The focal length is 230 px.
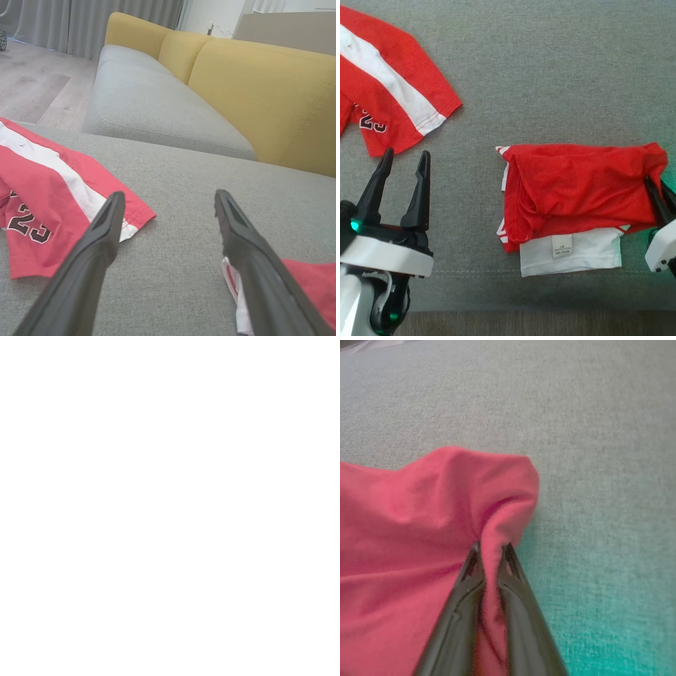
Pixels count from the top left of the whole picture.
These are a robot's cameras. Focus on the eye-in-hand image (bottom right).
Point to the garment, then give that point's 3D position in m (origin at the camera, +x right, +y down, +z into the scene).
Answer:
[352, 536], at (-0.068, 0.013, 0.096)

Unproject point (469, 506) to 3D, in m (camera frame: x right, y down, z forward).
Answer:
(-0.016, 0.000, 0.095)

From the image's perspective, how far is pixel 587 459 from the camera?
0.129m

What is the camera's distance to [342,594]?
0.090 m

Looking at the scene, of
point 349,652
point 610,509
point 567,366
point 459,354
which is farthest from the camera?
point 459,354

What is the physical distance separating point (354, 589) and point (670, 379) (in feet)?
0.744

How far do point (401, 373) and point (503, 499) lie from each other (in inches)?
8.28

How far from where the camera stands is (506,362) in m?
0.206

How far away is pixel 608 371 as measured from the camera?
0.586 ft

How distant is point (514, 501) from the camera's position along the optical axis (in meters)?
0.094

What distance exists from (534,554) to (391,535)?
63 millimetres

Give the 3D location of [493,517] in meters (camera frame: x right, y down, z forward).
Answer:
(-0.006, 0.004, 0.091)

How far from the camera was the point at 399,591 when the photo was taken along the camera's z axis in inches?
3.62

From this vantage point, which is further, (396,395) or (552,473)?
(396,395)

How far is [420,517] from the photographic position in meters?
0.094

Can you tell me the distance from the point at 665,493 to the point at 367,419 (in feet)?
0.676

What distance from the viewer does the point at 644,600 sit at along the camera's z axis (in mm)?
93

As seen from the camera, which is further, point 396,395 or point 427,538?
point 396,395
